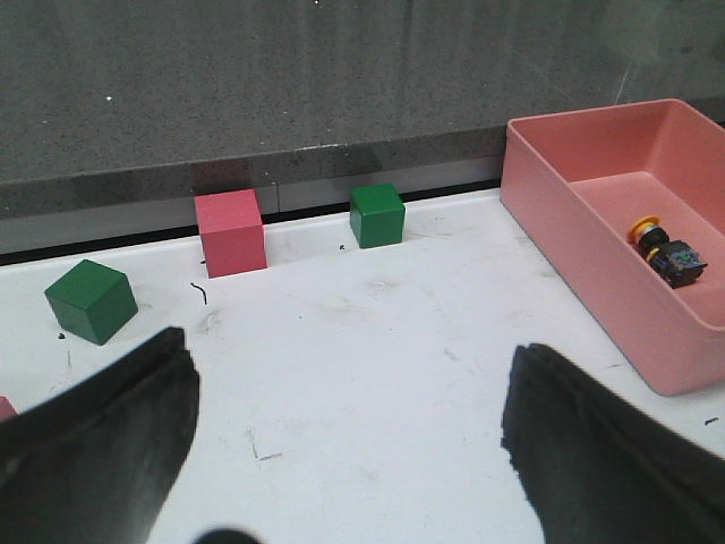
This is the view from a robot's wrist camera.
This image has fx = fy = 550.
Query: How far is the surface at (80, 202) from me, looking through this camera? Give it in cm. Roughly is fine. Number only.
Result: 55
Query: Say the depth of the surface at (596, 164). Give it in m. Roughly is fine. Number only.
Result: 0.70
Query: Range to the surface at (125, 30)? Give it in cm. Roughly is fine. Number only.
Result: 79
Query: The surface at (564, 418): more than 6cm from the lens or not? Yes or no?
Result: Yes.
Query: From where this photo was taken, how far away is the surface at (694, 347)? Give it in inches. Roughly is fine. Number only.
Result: 17
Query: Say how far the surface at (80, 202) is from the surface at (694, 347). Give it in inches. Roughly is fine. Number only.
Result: 22
